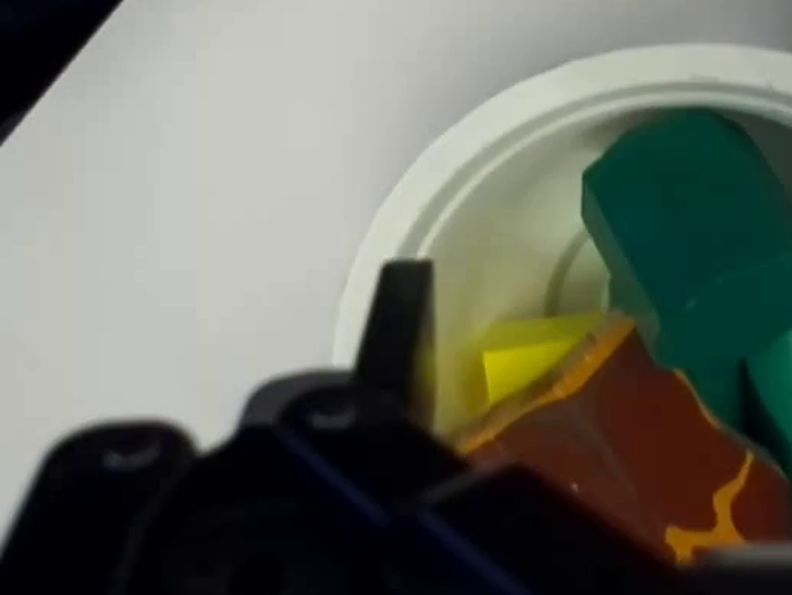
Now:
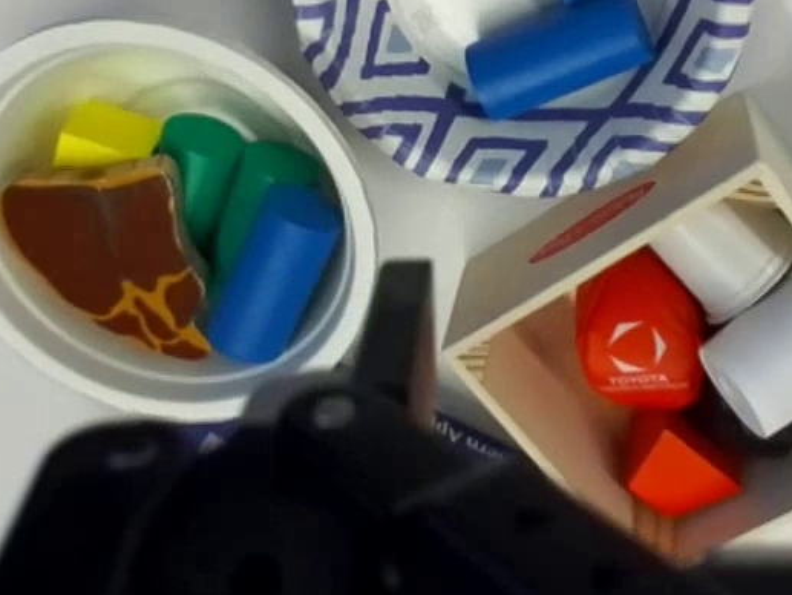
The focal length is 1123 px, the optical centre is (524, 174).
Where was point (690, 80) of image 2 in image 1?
out of view
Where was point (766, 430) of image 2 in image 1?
out of view
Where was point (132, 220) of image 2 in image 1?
[659, 430]
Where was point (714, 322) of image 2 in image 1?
out of view
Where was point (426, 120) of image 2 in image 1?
out of view
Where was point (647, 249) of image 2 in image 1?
out of view
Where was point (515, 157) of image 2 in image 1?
out of view
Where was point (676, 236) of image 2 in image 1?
out of view
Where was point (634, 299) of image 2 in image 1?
out of view
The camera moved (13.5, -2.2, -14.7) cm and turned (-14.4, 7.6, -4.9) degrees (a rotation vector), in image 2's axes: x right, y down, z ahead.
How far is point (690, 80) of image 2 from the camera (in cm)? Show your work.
Match in image 1: out of view, so can't triangulate
Depth by eye ≈ 37.3 cm
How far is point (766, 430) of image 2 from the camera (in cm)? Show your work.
Match in image 1: out of view, so can't triangulate
Depth by eye ≈ 36.8 cm
